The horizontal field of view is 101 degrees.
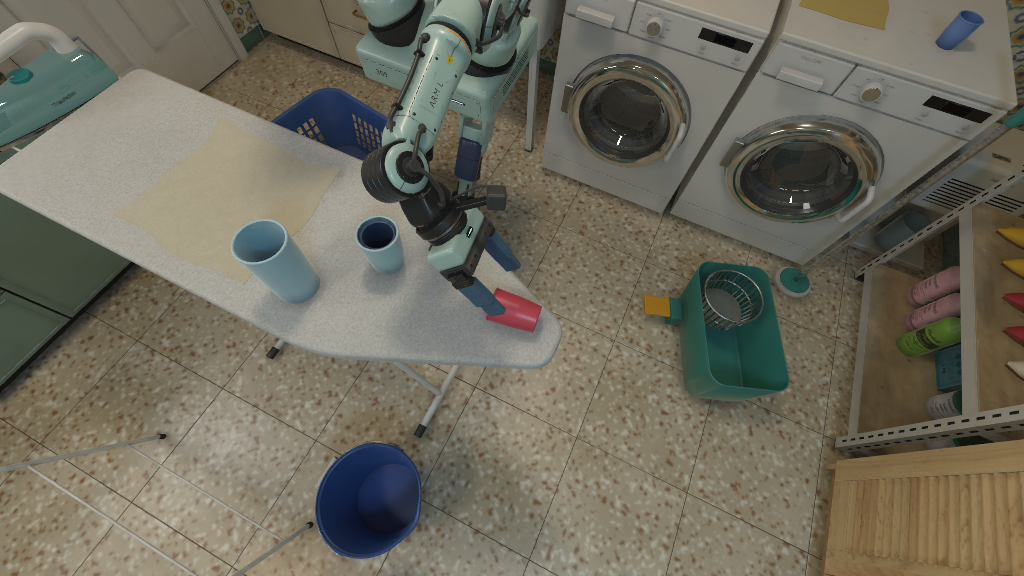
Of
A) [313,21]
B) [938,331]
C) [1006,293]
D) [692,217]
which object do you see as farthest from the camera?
[313,21]

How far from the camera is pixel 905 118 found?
1.204m

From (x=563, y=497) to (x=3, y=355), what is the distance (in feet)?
6.147

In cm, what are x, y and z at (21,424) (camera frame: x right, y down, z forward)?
(-164.7, 45.8, 141.8)

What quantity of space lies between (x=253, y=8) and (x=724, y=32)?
2271mm

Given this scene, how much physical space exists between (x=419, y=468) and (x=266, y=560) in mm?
505

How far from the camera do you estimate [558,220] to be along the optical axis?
1.889 meters

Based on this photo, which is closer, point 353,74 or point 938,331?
point 938,331

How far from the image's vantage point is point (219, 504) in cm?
133.9

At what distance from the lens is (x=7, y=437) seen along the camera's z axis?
1.399 m

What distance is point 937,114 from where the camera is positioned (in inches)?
45.79

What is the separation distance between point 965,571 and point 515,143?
201.3 centimetres

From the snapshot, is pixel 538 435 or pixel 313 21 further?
pixel 313 21

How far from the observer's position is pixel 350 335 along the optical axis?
0.693 m

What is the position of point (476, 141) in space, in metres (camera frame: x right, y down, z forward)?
(-0.105, -0.433, 1.247)

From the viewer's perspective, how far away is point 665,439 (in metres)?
1.487

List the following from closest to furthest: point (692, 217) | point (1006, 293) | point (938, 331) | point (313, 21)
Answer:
point (1006, 293)
point (938, 331)
point (692, 217)
point (313, 21)

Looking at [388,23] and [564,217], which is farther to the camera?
[564,217]

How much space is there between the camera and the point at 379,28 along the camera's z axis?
1036mm

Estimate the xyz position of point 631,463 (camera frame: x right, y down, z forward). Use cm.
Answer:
(40.9, 60.1, 144.7)

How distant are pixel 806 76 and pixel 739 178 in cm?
39.9

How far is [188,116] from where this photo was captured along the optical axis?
0.893m

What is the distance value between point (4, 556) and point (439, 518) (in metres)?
1.282
